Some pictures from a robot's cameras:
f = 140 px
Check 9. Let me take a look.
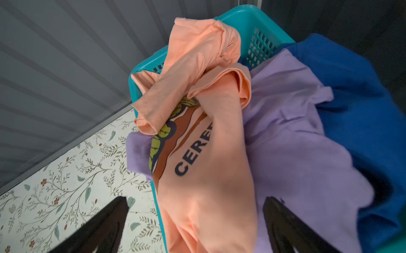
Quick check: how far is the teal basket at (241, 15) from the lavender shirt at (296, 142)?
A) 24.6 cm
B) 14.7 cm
A
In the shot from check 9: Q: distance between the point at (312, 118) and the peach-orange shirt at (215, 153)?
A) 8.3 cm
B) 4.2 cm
A
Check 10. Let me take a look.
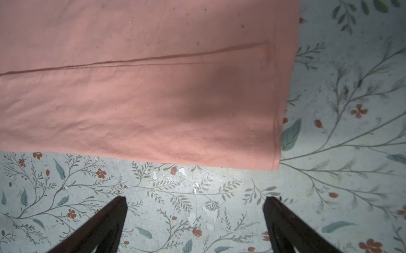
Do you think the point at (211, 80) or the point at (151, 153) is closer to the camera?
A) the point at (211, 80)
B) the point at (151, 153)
A
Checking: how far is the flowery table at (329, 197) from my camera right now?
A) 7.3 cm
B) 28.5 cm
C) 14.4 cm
C
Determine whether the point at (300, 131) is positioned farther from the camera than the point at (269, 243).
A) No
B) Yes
A
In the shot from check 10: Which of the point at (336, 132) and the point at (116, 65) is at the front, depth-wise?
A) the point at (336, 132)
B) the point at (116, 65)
A
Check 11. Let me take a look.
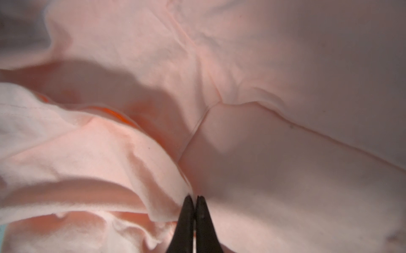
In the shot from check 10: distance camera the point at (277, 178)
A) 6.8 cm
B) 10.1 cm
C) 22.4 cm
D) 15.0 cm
D
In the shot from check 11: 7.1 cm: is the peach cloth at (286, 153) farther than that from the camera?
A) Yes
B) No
A
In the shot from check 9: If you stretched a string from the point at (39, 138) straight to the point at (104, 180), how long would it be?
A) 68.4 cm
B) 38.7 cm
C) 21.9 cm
C
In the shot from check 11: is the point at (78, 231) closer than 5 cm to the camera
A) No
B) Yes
A
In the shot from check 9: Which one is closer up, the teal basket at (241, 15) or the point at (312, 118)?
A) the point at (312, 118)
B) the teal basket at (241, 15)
A
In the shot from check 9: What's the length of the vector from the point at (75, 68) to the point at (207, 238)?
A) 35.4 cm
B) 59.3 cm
A
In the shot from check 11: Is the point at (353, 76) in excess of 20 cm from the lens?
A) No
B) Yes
A
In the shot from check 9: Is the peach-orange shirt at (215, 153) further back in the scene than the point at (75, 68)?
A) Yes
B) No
B
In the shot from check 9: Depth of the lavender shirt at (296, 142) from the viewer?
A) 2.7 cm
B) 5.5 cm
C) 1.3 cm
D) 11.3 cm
D
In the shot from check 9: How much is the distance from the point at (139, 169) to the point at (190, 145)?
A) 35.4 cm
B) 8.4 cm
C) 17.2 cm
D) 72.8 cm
B
